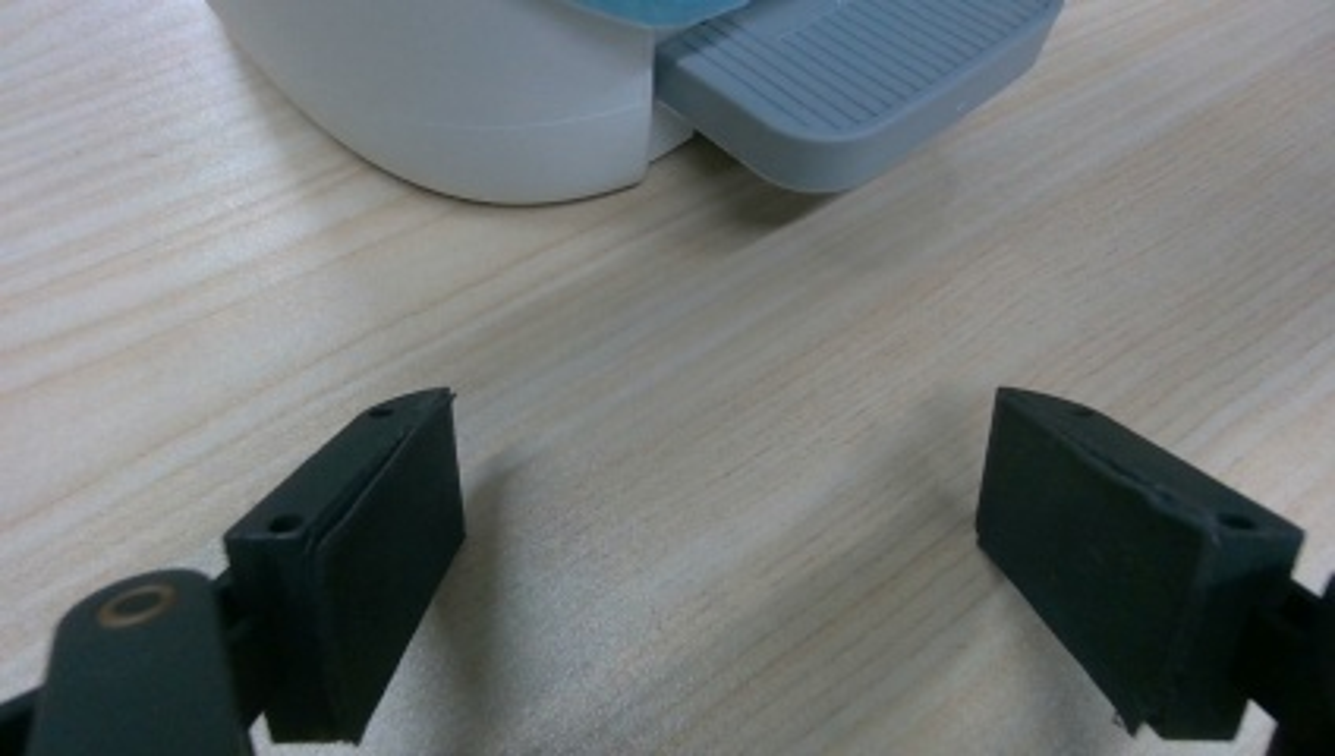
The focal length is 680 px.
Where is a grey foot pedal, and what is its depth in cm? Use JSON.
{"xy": [857, 80], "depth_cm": 11.6}
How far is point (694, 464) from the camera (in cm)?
11.8
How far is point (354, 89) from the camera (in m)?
0.128
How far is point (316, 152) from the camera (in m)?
0.152
